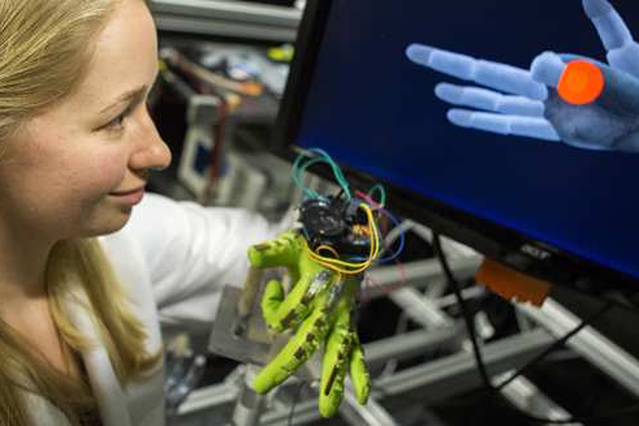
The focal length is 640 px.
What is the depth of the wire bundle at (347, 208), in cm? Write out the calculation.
Edges: (322, 149), (373, 284)
Actual size ≈ 15.6 cm
Size in the image = sqrt((373 - 322)^2 + (284 - 149)^2) = 144 px
Depth = focal length * actual size / size in the image = 640 * 15.6 / 144 = 69.3 cm
